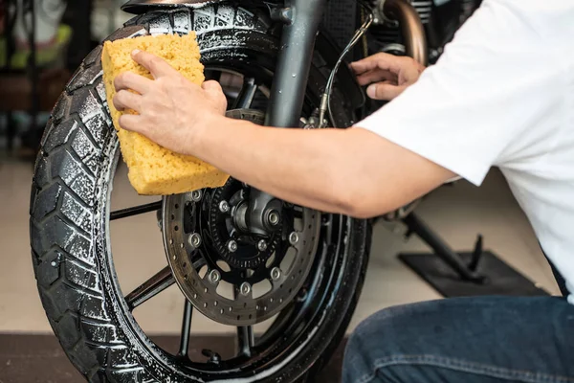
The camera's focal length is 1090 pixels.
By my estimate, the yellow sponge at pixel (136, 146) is 4.3 feet from the camera.
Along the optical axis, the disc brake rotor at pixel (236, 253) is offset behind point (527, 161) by 1.0 feet.
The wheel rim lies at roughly 5.7 feet from the camera.
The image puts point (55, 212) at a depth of 4.5 feet.
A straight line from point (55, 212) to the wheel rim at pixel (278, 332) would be 1.6 feet long.
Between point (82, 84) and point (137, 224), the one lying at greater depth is point (137, 224).
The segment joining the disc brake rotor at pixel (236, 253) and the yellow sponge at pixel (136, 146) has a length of 1.0 feet.
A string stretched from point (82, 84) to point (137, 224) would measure 3.6 feet.
